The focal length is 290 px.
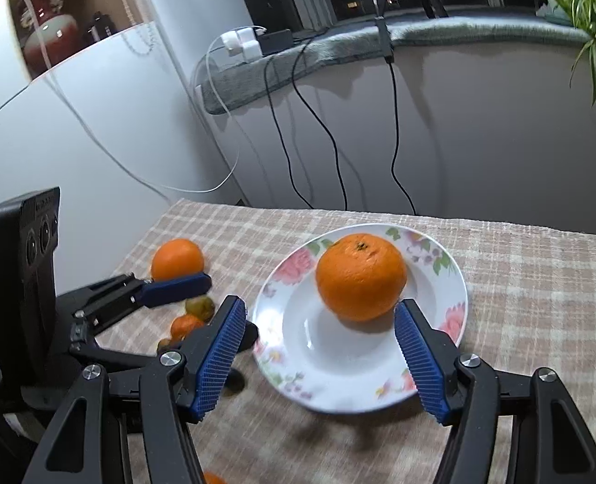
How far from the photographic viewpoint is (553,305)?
6.67 inches

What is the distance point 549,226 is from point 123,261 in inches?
31.56

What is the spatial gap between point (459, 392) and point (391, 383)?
0.128 m

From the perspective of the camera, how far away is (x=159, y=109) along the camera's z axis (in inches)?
20.47

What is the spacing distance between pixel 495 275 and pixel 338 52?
0.367m

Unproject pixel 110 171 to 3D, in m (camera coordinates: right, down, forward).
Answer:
(-0.368, -0.130, 0.458)

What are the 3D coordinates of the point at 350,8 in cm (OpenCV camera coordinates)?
(20.1, -98.2, 89.4)

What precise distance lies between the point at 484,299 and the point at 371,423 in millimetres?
142

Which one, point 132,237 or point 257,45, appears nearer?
point 257,45

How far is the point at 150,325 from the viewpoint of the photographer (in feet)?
1.095

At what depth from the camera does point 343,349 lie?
0.742 feet

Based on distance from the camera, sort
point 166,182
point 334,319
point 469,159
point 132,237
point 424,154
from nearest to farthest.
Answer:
point 334,319
point 469,159
point 424,154
point 132,237
point 166,182

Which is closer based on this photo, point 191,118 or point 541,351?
point 541,351

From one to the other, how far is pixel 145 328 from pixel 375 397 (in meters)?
0.304

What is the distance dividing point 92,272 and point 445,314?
56.9 cm

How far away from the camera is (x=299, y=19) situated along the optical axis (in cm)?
92.5

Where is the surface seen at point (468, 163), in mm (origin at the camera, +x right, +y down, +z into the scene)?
(276, -126, 393)

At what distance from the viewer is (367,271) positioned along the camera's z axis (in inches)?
8.08

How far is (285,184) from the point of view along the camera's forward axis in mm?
651

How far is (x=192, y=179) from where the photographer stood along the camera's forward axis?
62.8 cm

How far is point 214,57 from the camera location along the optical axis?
1.801 ft

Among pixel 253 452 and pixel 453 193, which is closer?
pixel 253 452

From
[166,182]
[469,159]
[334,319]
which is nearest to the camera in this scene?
[334,319]
